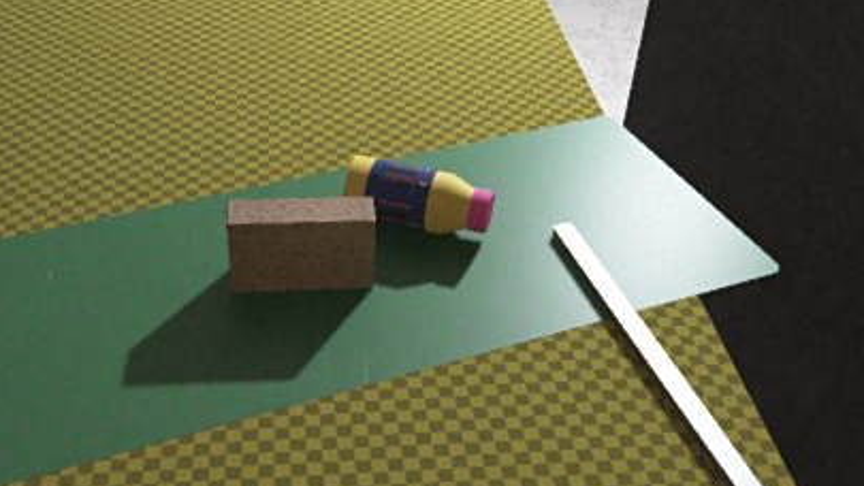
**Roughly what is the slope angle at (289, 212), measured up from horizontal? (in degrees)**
1 degree

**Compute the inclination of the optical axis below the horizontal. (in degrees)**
38 degrees

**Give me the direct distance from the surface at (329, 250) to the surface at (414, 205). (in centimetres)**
8 centimetres

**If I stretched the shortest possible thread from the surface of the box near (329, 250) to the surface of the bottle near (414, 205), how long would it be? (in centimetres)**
3 centimetres

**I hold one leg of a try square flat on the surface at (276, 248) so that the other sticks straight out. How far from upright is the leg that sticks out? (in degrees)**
90 degrees

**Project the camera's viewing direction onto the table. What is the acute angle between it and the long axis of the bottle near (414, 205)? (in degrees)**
78 degrees

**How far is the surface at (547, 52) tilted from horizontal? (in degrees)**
0 degrees

